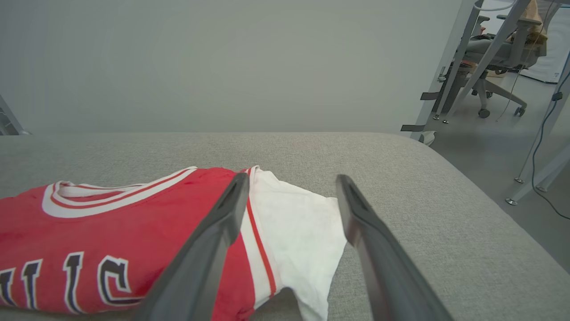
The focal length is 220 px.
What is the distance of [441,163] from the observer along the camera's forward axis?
349 mm

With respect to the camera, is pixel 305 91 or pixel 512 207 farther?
pixel 512 207

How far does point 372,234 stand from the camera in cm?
7.3

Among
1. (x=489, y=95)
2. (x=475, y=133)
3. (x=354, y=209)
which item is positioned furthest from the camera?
(x=489, y=95)

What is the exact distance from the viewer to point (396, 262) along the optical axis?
63 millimetres

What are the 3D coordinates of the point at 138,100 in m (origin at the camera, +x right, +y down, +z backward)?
(-0.378, -0.154, -0.561)

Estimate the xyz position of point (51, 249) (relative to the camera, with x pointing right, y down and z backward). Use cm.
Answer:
(-16.2, 6.3, -14.4)

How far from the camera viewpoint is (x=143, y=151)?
324mm

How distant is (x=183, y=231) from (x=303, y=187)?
0.473 feet

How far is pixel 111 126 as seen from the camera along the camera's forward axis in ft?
1.964

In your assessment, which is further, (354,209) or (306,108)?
(306,108)

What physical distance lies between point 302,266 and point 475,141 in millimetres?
1576

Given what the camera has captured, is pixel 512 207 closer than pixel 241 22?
No

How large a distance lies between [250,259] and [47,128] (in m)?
0.815

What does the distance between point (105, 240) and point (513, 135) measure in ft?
6.544

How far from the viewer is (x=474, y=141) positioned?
126.0cm

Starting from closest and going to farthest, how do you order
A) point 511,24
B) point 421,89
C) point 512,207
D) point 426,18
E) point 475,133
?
point 426,18 → point 421,89 → point 512,207 → point 511,24 → point 475,133

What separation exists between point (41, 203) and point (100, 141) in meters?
0.173

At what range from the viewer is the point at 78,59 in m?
0.491

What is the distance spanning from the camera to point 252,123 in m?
0.595

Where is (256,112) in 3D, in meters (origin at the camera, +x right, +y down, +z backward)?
(-0.072, -0.124, -0.578)

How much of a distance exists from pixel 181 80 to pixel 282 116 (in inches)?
10.49

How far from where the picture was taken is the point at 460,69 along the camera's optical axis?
1436 millimetres
